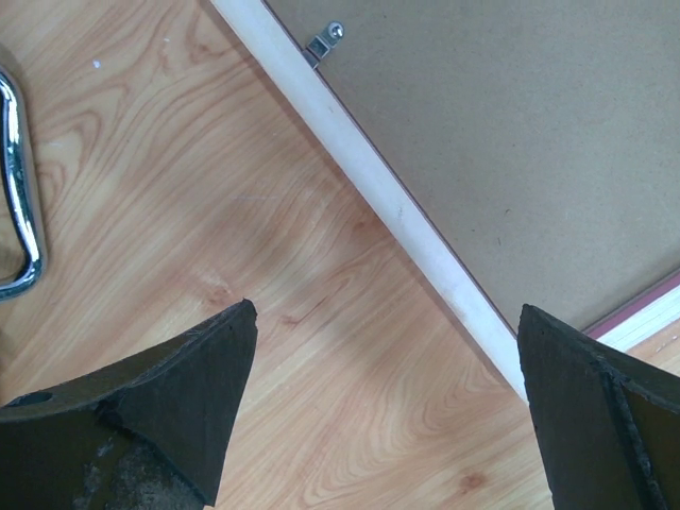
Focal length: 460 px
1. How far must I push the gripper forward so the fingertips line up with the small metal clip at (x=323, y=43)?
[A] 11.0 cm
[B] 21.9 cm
A
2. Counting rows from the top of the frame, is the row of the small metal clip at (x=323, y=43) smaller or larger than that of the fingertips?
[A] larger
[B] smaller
B
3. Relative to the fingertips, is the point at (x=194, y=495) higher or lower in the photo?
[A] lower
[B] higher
A
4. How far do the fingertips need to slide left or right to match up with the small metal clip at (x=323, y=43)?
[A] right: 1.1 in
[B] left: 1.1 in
B
